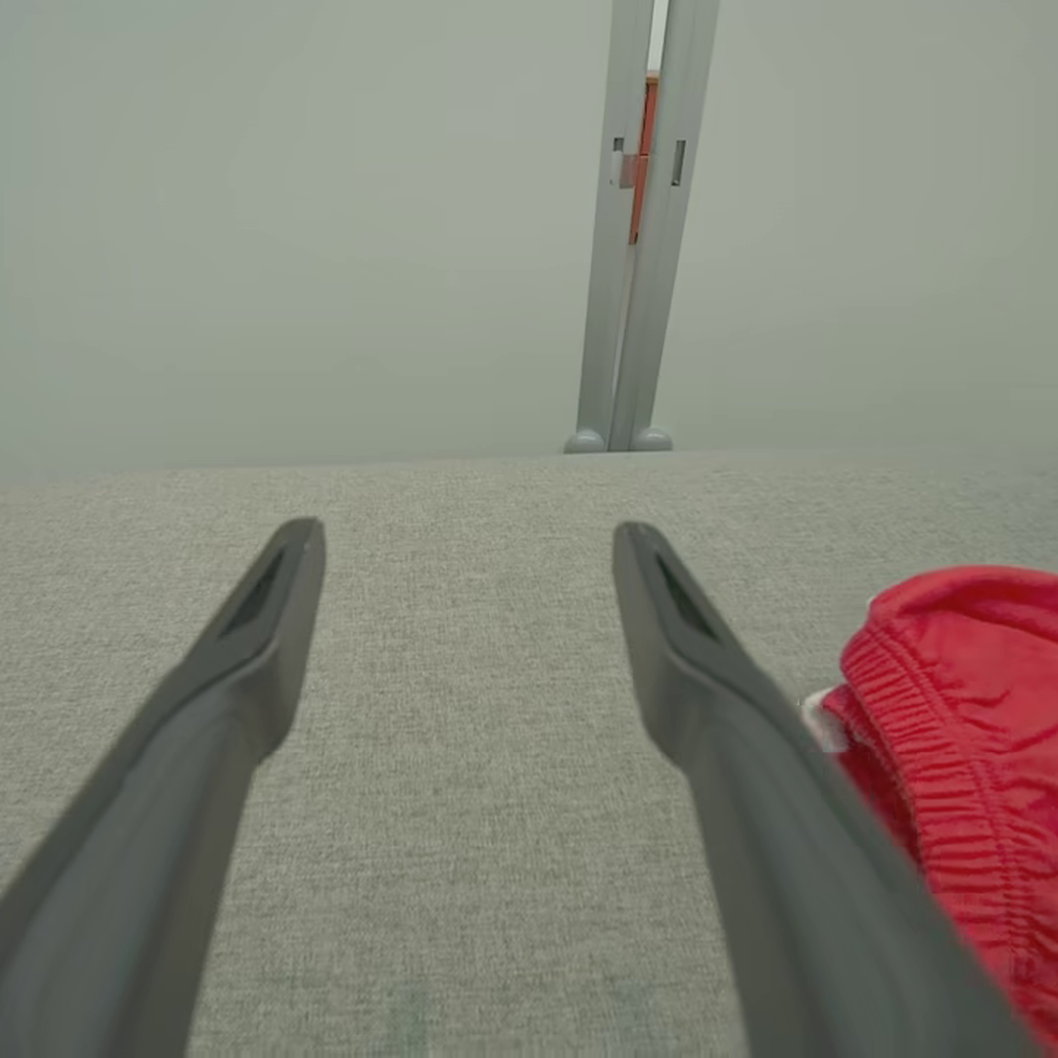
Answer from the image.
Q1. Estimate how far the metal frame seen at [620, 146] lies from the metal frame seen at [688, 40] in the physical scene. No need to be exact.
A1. About 3 in.

